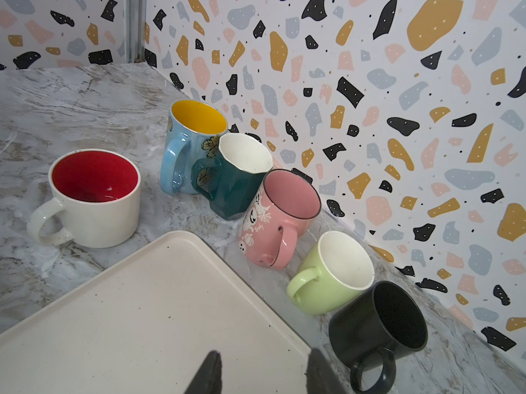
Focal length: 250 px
Query: Would a person facing the camera see the red mug at pixel (264, 224) to the left of the black mug at pixel (378, 328)?
Result: No.
Query: From the camera's view, can you rule out the black mug at pixel (378, 328) being to the left of the red mug at pixel (264, 224)?
Result: Yes.
Query: In the camera image, if the gripper moves a little to the right, is it moving toward or away from the green mug at pixel (333, 253)?
Result: Toward.
